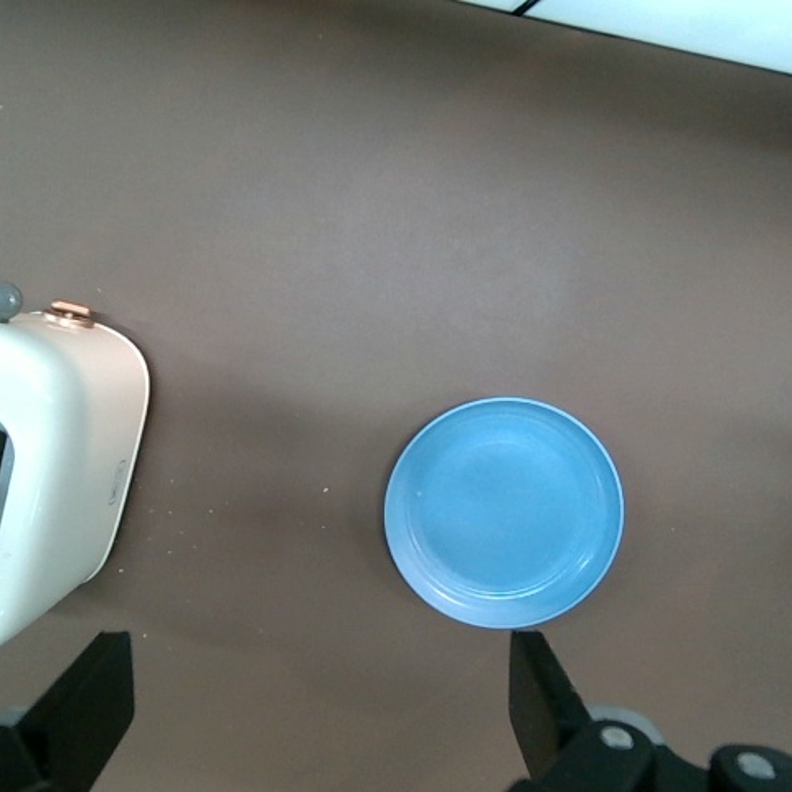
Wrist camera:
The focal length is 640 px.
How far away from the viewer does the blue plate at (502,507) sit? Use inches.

I'd say 21.8 in.

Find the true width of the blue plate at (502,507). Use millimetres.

It measures about 199 mm.

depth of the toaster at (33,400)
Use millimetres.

Roughly 392 mm.

